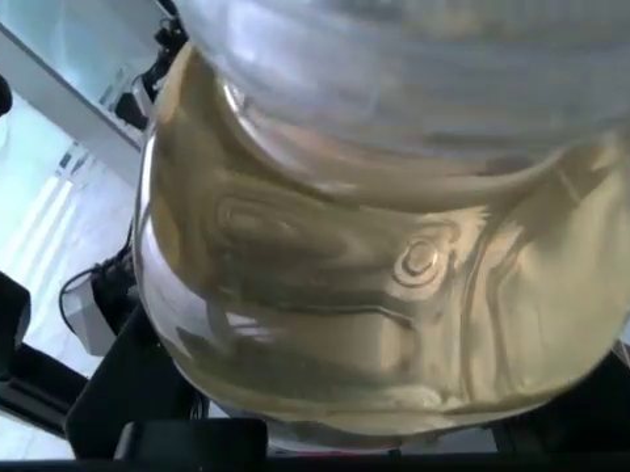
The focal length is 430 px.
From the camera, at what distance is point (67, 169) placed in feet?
6.72

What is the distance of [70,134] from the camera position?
6.609 feet

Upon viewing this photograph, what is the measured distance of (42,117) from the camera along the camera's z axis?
76.28 inches

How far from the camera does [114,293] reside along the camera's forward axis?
61.6cm

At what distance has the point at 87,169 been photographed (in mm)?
2151

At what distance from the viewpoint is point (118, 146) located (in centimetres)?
210.0

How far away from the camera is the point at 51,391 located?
287mm

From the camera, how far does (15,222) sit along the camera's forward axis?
176.8 centimetres

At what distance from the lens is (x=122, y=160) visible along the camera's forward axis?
216.6cm

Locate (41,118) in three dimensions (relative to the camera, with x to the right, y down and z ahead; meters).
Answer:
(-1.277, -0.548, 1.922)
